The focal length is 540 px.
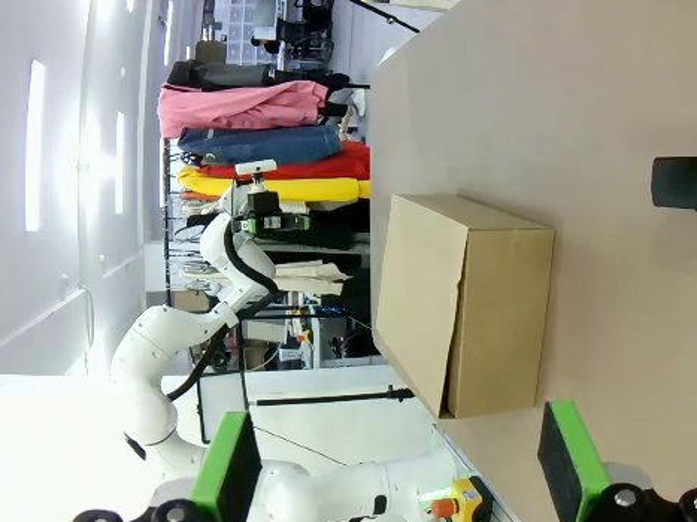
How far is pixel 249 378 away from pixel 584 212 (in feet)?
6.570

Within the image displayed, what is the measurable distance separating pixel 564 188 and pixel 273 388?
189.7 cm

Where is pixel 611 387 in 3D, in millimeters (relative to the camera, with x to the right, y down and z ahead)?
(201, 98, 372)

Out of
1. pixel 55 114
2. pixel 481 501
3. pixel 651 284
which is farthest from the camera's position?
pixel 55 114

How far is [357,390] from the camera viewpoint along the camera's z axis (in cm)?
217.9

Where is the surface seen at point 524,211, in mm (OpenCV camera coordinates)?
(171, -49, 505)

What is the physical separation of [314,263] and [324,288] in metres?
0.113

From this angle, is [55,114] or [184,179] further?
[55,114]

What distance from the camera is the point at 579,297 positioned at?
0.417 m

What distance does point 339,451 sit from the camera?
132.9 centimetres

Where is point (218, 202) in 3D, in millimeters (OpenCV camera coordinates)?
(-515, -232, 2083)

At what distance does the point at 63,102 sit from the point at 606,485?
4.385m

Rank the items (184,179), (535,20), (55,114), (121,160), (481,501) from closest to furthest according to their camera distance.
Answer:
(535,20) → (481,501) → (184,179) → (55,114) → (121,160)

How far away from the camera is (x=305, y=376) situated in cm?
226.9

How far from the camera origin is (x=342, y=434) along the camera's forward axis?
4.395ft

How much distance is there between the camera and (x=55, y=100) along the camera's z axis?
3.456 metres

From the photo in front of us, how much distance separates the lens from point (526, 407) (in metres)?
0.480

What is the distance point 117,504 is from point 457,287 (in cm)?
205.6

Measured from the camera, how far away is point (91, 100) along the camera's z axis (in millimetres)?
4290

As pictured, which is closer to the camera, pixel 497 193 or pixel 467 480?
pixel 497 193

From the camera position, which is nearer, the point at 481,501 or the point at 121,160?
the point at 481,501

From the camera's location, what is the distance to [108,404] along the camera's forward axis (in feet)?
6.319

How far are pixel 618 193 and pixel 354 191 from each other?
172.0 cm
